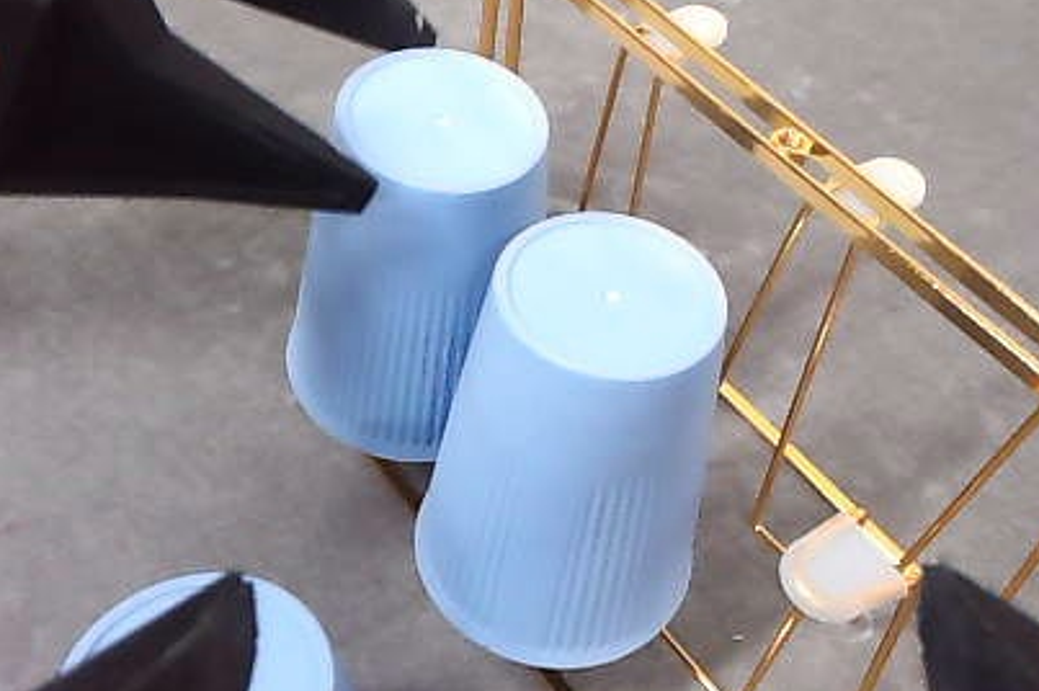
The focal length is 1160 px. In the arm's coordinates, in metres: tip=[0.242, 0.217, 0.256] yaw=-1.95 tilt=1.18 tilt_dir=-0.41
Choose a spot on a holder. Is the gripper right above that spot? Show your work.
Holder: pixel (983, 385)
Going straight down, the gripper lands: below the image
Offset right in the image ≈ 0.176 m
Offset up in the image ≈ 0.253 m
Image right, in the arm's axes = (cos(yaw), sin(yaw)) = (cos(-1.95), sin(-1.95)) = (-0.370, -0.929)
Image up, in the arm's axes = (-sin(yaw), cos(yaw)) = (0.929, -0.370)
Move = offset right × image right + offset up × image up = 0.176 × (-0.370, -0.929) + 0.253 × (0.929, -0.370) = (0.170, -0.257) m
New position = tip + move = (0.242, 0.217) + (0.170, -0.257) = (0.412, -0.040) m
Length of the move = √(0.170² + (-0.257)²) = 0.308 m
Lined up (within 0.02 m)? 0.308 ≥ 0.02, so no
